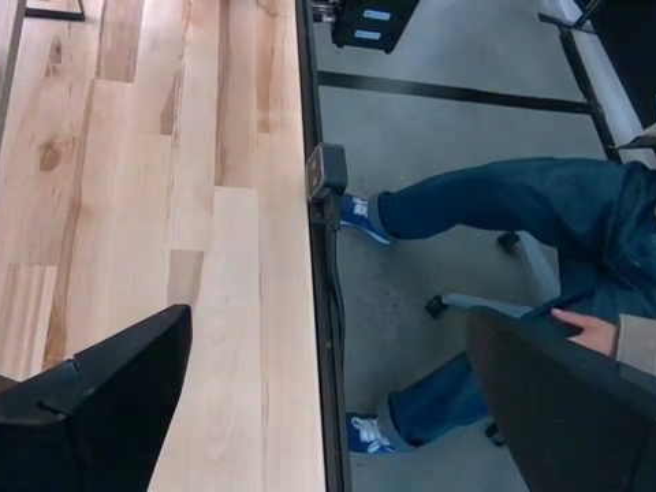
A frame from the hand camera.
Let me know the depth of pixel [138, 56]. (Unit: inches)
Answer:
about 18.5 in
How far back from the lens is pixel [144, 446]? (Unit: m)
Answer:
about 0.079 m
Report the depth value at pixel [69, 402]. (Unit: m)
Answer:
about 0.058 m
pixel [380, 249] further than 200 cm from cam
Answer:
no
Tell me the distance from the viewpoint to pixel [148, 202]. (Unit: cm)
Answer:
about 41.0 cm
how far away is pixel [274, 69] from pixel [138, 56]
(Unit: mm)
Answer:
about 151 mm
